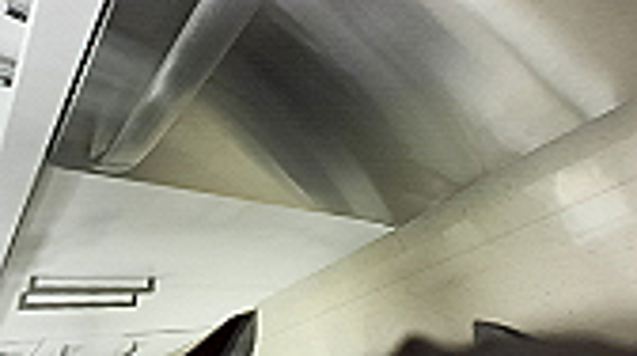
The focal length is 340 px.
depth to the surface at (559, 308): 66.9 cm
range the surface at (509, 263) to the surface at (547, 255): 7.4 cm
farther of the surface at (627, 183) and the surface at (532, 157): the surface at (532, 157)
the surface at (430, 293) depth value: 84.6 cm
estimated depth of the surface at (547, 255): 69.9 cm
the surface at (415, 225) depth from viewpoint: 91.7 cm
